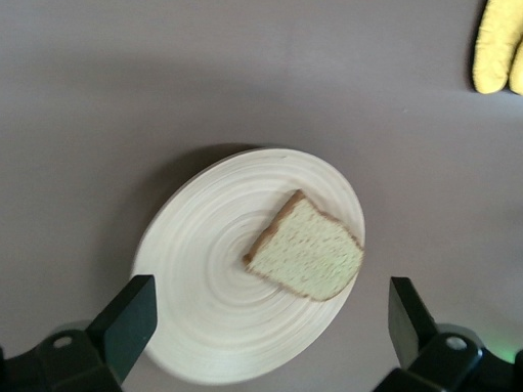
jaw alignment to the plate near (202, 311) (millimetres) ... left 105, down 160
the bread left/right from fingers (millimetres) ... right 21
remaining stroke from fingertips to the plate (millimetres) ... 302
